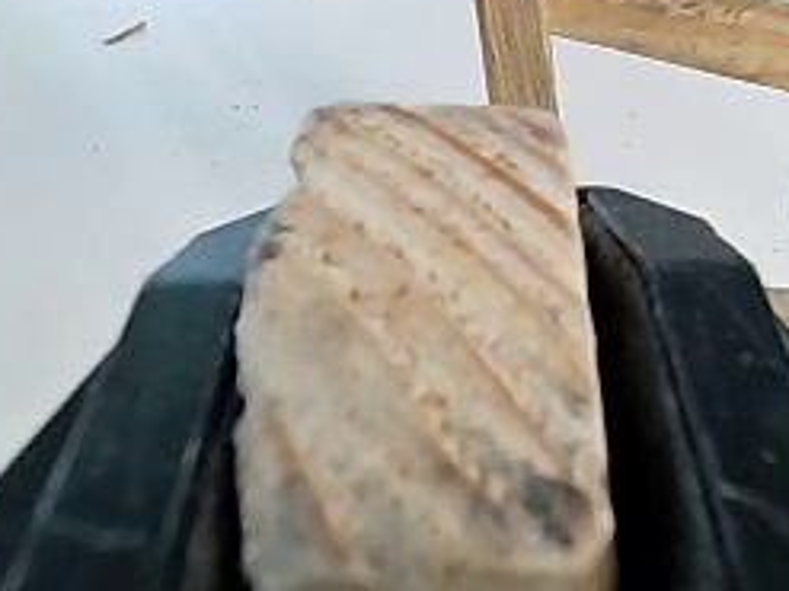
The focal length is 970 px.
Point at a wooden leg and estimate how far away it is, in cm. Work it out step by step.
Location: (426, 509)
Edges: (244, 546), (608, 501)
Apparent span = sqrt((608 - 244)^2 + (546 - 501)^2) = 367 px
Physical span ≈ 2.3 cm
Distance = focal length * physical span / apparent span = 970 * 2.3 / 367 = 6.1 cm
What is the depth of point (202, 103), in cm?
45.6
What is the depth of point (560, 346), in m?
0.066
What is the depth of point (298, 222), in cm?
7.4
